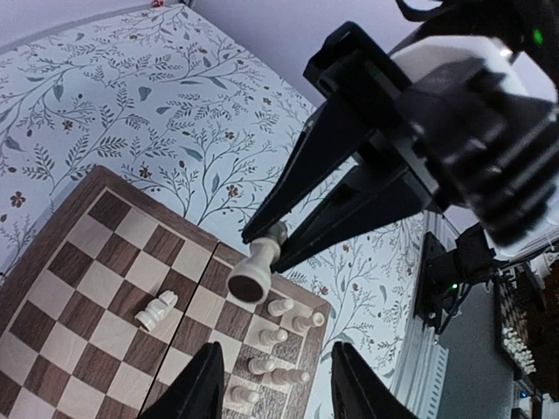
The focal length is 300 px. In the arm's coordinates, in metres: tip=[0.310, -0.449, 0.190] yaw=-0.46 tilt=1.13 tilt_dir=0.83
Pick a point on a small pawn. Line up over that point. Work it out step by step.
Small pawn: pixel (301, 323)
Spot straight below the gripper: (170, 367)
Gap right in the picture: about 0.113 m
Gap up in the picture: about 0.051 m
Picture right, in the arm's axes = (cos(yaw), sin(yaw)) = (cos(-0.46), sin(-0.46)) = (0.896, -0.444)
Picture up, in the arm's axes = (-sin(yaw), cos(yaw)) = (0.444, 0.896)
Move = gap right * picture right + gap up * picture up = 0.113 * (0.896, -0.444) + 0.051 * (0.444, 0.896) = (0.124, -0.004) m
Goal = tip + move = (0.310, -0.449) + (0.124, -0.004) = (0.434, -0.453) m
Length of the move = sqrt(0.124^2 + (-0.004)^2) = 0.124 m
Lined up already (within 0.02 m)? 0.124 >= 0.02, so no
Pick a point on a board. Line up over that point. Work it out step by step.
Board: pixel (79, 360)
Spot straight below the gripper: (170, 367)
Gap right in the picture: about -0.078 m
Gap up in the picture: about -0.011 m, ignoring height (the point only appears above the landing spot because of the viewpoint)
Picture right, in the arm's axes = (cos(yaw), sin(yaw)) = (cos(-0.46), sin(-0.46)) = (0.896, -0.444)
Picture up, in the arm's axes = (-sin(yaw), cos(yaw)) = (0.444, 0.896)
Move = gap right * picture right + gap up * picture up = -0.078 * (0.896, -0.444) + (-0.011) * (0.444, 0.896) = (-0.075, 0.025) m
Goal = tip + move = (0.310, -0.449) + (-0.075, 0.025) = (0.235, -0.424) m
Length of the move = sqrt((-0.075)^2 + 0.025^2) = 0.079 m
Lined up already (within 0.02 m)? 0.079 >= 0.02, so no
